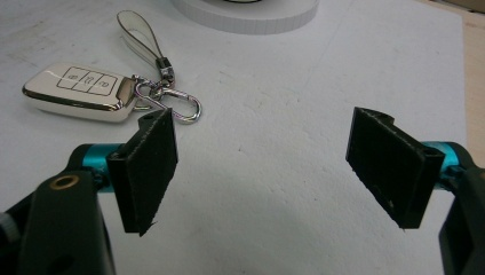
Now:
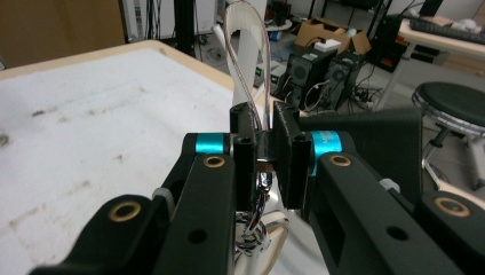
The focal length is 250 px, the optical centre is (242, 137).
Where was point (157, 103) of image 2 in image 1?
out of view
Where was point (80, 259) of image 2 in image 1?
on the gripper
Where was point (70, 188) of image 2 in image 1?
out of view
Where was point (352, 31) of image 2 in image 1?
out of view
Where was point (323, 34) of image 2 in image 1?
out of view
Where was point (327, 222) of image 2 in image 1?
on the gripper
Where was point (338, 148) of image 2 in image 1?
on the gripper
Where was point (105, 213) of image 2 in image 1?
on the gripper
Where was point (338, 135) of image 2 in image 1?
on the gripper
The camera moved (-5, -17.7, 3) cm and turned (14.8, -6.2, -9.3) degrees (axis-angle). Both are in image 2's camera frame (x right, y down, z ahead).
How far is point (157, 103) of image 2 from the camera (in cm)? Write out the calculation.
In image 1: out of view, so can't triangulate
Depth by eye ~ 42.9 cm
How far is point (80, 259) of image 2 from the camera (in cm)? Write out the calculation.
In image 1: it moves with the camera, so can't triangulate
Depth by eye ~ 4.5 cm
